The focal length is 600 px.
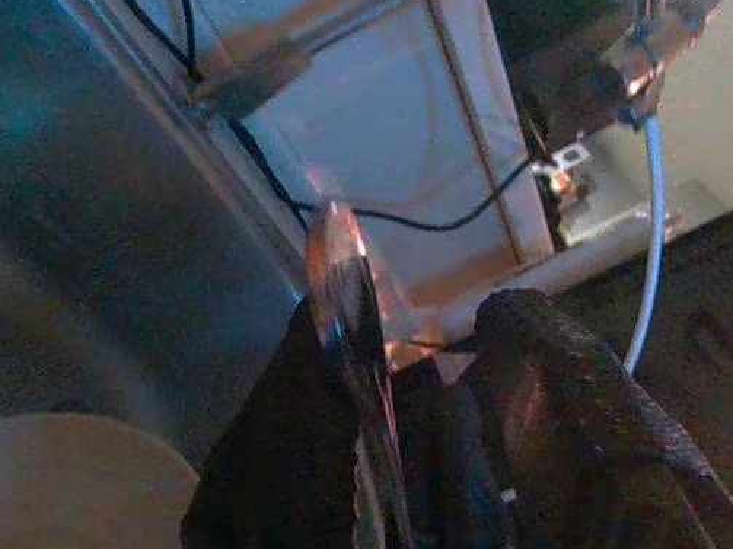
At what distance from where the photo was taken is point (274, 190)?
52.3cm

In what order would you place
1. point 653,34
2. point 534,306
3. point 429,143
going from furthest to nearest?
point 429,143, point 653,34, point 534,306

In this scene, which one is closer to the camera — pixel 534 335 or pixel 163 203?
pixel 534 335

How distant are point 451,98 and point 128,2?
266 mm

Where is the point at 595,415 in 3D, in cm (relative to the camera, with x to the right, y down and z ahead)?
(2.6, 1.6, 6.5)

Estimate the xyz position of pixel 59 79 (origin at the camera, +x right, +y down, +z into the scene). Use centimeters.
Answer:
(-17.7, -11.3, 33.9)

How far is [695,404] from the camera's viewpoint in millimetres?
466

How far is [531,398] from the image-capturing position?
74 millimetres

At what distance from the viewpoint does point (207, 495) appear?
0.212ft

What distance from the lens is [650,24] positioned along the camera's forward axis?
25.4 centimetres

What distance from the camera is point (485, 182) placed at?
59.3 cm

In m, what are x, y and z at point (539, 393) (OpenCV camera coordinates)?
(0.022, 0.015, 0.073)

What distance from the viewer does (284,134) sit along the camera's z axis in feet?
1.686

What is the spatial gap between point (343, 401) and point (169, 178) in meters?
0.364

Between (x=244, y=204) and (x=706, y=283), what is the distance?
40.4 cm

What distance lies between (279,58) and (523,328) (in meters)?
0.362

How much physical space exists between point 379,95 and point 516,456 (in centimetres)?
47.0

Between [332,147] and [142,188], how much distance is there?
0.631 feet

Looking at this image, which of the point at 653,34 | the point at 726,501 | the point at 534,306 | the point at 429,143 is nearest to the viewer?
the point at 726,501

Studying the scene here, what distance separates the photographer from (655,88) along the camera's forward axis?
26.6cm

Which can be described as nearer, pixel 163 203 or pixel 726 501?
pixel 726 501

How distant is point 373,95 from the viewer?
50.9cm
